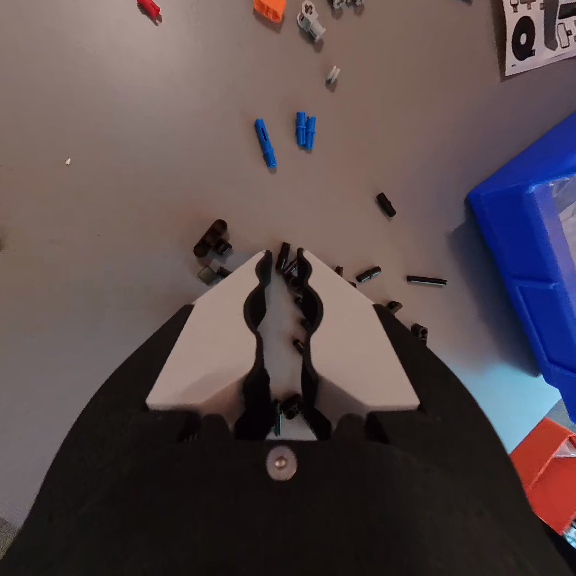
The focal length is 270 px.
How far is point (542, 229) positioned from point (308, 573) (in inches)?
7.09

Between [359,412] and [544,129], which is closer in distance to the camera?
[359,412]

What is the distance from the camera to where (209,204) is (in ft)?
0.466

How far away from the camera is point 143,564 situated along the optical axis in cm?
4.0

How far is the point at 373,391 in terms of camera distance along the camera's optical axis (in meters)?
0.068

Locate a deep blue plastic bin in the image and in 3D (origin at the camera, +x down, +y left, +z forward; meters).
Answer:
(524, 270), at (-0.011, -0.143, 0.164)

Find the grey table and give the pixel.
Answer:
[69,97]

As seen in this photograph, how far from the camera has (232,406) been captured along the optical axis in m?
0.070

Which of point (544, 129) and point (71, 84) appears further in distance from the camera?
point (544, 129)

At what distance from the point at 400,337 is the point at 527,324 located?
0.622ft

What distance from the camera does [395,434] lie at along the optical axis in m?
0.059

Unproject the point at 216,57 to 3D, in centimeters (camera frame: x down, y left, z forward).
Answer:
(-11.7, 3.6, 13.0)

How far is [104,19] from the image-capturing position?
11.5 cm

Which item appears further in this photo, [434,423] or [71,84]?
[71,84]

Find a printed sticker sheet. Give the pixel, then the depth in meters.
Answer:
(552, 11), 0.175 meters

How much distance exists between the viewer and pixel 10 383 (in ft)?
0.430

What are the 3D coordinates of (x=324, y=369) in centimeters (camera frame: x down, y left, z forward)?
(2.2, -1.0, 7.3)

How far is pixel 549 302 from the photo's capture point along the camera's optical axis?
164 millimetres

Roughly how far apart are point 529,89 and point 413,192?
0.116 metres

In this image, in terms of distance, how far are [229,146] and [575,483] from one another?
186.8cm
